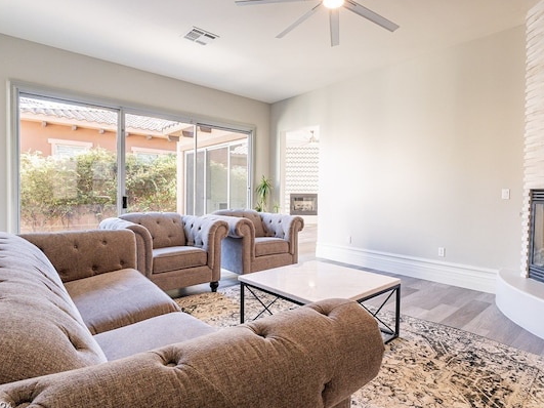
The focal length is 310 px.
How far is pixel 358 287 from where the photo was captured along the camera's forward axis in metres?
2.24

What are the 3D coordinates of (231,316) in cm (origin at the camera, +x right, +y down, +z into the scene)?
(-36, 99, 280)

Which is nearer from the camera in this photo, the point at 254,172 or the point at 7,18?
the point at 7,18

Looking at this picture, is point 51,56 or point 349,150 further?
point 349,150

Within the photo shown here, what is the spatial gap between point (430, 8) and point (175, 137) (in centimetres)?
394

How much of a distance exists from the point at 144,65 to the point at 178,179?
5.83 ft

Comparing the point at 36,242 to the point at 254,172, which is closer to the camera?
the point at 36,242

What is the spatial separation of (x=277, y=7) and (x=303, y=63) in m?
1.39

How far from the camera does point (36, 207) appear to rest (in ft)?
13.3

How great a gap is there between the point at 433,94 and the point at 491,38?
796 millimetres

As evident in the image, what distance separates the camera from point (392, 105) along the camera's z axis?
4397mm

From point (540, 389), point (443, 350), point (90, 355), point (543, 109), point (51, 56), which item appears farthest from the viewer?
point (51, 56)

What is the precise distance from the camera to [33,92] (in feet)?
12.7

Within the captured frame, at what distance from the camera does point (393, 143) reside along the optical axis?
441 cm

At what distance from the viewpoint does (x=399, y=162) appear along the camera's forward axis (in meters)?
4.36

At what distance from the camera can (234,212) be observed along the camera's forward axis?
15.2 feet

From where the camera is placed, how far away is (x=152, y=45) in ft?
12.7

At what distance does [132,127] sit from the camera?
4.70m

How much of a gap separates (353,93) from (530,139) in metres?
2.50

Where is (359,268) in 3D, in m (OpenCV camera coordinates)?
(1.32, 0.97, 4.72)

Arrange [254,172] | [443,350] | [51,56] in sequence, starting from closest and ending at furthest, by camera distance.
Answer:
[443,350]
[51,56]
[254,172]

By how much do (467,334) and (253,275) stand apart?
5.74 feet

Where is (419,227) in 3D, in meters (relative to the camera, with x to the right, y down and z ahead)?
(1.97, 0.31, 4.14)
